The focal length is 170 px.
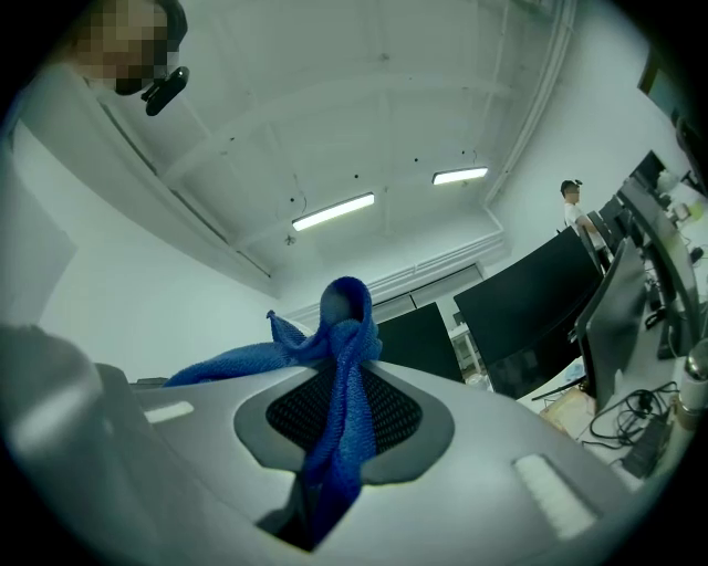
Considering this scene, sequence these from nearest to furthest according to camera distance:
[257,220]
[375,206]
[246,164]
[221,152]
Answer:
[221,152], [246,164], [257,220], [375,206]

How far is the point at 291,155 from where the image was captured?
1819 mm

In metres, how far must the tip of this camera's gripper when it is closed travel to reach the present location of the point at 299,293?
3.344

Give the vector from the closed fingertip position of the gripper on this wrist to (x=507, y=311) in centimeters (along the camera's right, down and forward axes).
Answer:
(45.5, 4.8, 27.2)

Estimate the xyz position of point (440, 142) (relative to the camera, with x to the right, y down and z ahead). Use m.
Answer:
(1.402, -2.146, 2.057)

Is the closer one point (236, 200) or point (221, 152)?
point (221, 152)

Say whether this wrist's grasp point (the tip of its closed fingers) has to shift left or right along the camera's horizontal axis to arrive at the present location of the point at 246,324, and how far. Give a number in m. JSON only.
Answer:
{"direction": "left", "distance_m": 1.457}

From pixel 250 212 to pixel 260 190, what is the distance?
0.433 m

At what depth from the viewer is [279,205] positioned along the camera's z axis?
2.392m

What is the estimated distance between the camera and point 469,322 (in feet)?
1.379

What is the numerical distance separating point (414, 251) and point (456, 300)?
9.473 feet

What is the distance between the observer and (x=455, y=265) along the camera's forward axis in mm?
2876

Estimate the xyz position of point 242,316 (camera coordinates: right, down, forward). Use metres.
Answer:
(-1.508, 0.554, 2.022)

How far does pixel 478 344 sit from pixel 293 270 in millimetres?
3498

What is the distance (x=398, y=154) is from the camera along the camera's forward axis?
2.180 metres

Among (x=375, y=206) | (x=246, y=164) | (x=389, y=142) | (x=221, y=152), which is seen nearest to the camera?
(x=221, y=152)

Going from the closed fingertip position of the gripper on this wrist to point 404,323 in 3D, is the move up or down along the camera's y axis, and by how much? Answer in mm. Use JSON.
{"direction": "down", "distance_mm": 67}

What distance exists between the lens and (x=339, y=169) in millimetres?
2206

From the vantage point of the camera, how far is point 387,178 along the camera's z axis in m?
2.517

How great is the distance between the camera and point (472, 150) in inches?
86.87

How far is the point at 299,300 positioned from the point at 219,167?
2.561 meters

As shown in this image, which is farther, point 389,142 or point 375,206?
point 375,206

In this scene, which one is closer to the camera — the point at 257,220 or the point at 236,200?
the point at 236,200

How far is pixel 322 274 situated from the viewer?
3.313 metres

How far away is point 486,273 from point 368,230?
102.52 inches

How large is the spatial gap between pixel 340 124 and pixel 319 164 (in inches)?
23.75

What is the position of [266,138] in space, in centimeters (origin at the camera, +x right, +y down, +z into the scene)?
(-102.9, -163.5, 151.5)
